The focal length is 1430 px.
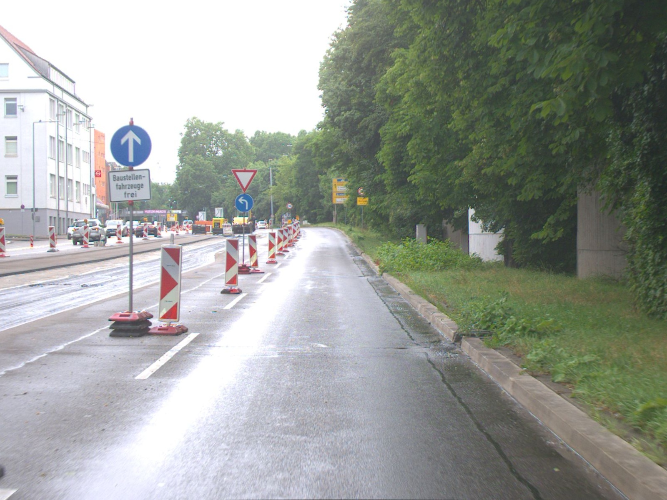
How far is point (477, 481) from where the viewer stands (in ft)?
29.3

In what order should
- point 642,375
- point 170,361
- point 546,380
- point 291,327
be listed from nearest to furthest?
point 642,375
point 546,380
point 170,361
point 291,327

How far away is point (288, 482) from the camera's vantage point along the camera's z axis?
8.75 metres

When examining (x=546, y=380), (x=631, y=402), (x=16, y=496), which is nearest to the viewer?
(x=16, y=496)

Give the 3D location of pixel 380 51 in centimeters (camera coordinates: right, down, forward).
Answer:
(233, -975, 7041)

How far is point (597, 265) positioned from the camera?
35239 mm

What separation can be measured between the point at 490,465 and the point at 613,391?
2114 millimetres

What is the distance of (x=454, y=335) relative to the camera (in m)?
20.5

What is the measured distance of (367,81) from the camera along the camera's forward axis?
70.8 metres

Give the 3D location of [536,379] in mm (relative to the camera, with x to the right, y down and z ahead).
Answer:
(1904, 1211, 13393)

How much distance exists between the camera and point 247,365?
16.1 m

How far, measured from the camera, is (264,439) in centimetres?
1043

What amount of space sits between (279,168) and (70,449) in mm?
35709

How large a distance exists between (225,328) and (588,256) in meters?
19.4

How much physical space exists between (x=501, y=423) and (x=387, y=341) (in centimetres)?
829

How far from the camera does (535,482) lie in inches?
347

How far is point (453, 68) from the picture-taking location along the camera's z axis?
28.6m

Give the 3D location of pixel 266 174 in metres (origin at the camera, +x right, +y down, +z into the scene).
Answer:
(-2.14, -2.37, 45.47)

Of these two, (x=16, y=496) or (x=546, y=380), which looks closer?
(x=16, y=496)

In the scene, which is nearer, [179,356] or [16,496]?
[16,496]

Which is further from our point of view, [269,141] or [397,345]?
[269,141]

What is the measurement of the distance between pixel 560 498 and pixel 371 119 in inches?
2400

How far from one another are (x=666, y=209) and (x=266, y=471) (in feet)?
41.7
